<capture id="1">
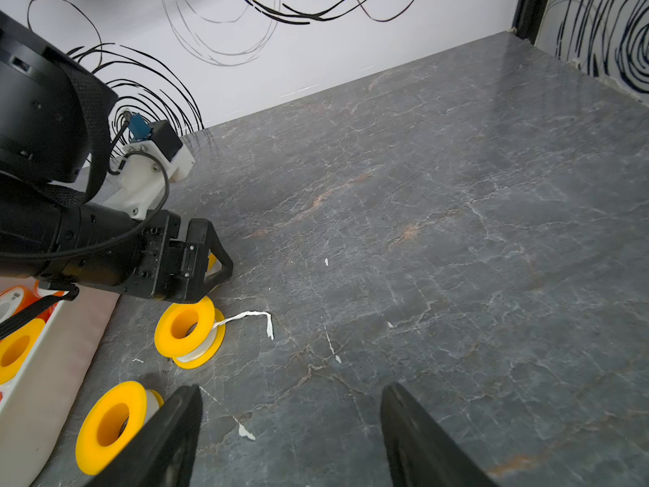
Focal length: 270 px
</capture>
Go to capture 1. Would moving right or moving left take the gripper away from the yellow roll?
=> right
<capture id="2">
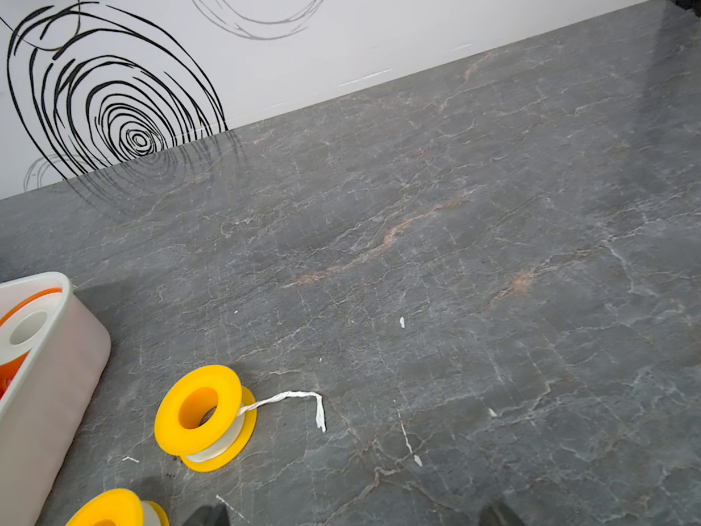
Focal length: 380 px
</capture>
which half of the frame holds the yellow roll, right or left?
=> left
